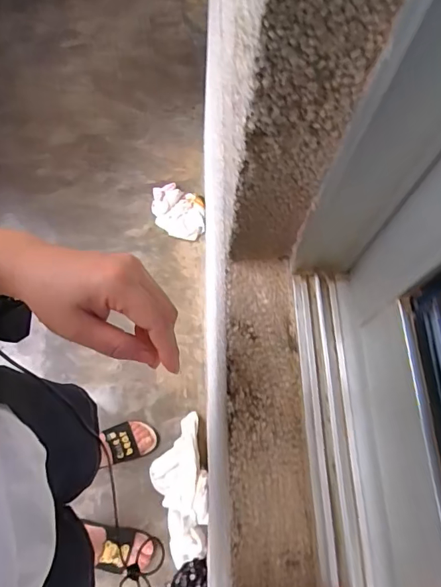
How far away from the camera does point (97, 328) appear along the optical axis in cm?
29.3

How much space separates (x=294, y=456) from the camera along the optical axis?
356 millimetres

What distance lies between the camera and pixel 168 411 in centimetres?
123.9

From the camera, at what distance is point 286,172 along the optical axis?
0.287 meters

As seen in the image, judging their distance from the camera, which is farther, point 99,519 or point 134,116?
point 134,116

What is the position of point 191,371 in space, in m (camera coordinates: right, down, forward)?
(-0.080, 0.217, 1.248)

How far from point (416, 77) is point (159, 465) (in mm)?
1154

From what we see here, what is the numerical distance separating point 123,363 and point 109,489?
32.9 cm

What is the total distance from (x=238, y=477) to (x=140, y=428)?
0.904 meters

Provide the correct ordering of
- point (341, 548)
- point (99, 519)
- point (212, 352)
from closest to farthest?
point (341, 548), point (99, 519), point (212, 352)

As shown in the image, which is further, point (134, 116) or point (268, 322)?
point (134, 116)

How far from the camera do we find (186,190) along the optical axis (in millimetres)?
1506

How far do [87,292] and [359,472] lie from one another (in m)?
0.254

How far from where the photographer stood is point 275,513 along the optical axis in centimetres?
34.4

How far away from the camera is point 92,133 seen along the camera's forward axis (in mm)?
1518

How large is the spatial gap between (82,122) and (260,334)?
138.0 centimetres

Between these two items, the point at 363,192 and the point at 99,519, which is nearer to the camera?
the point at 363,192

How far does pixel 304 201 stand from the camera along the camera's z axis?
317 mm

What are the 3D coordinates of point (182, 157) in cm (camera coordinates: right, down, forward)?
(-13.9, -50.1, 160.5)

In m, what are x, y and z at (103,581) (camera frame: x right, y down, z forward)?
(-0.283, 0.696, 1.098)

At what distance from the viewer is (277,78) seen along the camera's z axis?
0.212m

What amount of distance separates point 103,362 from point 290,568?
1.022 m

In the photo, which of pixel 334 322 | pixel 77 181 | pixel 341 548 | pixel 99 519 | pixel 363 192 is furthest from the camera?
pixel 77 181
